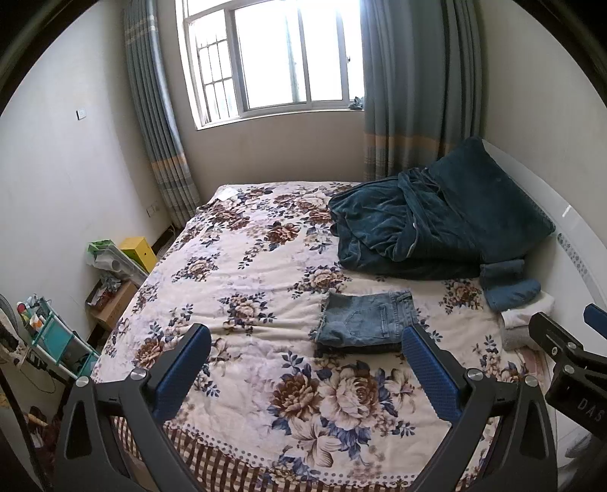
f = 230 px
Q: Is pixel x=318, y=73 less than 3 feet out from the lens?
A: No.
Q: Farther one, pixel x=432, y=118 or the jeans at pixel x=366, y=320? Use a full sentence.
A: In terms of distance to the camera, between pixel x=432, y=118 and the jeans at pixel x=366, y=320 the larger belongs to pixel x=432, y=118.
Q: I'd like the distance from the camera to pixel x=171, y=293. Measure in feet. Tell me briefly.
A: The camera is separated from pixel x=171, y=293 by 3.1 feet.
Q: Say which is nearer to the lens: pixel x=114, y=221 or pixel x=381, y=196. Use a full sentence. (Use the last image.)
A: Of pixel x=114, y=221 and pixel x=381, y=196, the shallower in depth is pixel x=381, y=196.
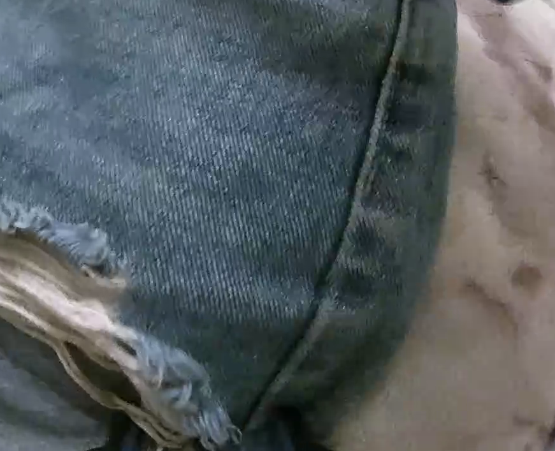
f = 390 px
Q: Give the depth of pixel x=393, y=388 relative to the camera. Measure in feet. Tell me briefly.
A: The depth of pixel x=393, y=388 is 0.5 feet.
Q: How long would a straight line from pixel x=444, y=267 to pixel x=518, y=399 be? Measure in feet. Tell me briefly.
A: The estimated distance from pixel x=518, y=399 to pixel x=444, y=267 is 0.3 feet.
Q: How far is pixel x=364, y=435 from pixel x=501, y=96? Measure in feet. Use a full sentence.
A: Pixel x=501, y=96 lies at a distance from pixel x=364, y=435 of about 0.6 feet.
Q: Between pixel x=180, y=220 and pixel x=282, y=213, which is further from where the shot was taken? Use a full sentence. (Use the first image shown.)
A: Checking pixel x=282, y=213 against pixel x=180, y=220, the farther from the camera turns out to be pixel x=180, y=220.
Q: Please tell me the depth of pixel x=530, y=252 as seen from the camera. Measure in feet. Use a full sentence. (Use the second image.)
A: The estimated depth of pixel x=530, y=252 from the camera is 0.6 feet.
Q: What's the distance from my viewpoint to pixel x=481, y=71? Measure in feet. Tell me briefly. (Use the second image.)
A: The camera is separated from pixel x=481, y=71 by 0.6 feet.
